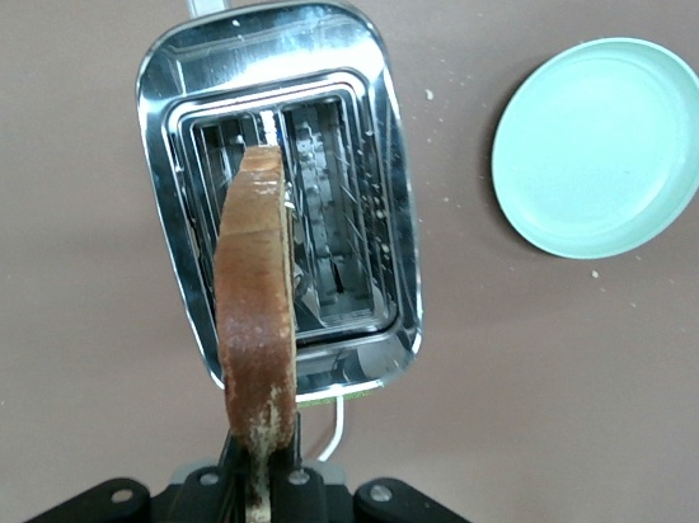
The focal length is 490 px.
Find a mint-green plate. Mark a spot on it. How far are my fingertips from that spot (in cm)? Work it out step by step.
Where the fingertips would meet: pixel (265, 438), depth ~ 16.4 cm
Mint-green plate: pixel (595, 149), depth ~ 46.4 cm
Ahead = object depth - fingertip depth = 46.4 - 16.4 = 30.0 cm
Right of the fingertips ~ 29.4 cm
Down from the fingertips ~ -16.1 cm
Straight-line distance = sqrt(ahead**2 + right**2 + down**2) = sqrt(30.0**2 + 29.4**2 + (-16.1)**2) = 45.0 cm
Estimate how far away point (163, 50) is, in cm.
27.1
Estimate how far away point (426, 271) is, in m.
0.500
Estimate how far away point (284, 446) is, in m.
0.134
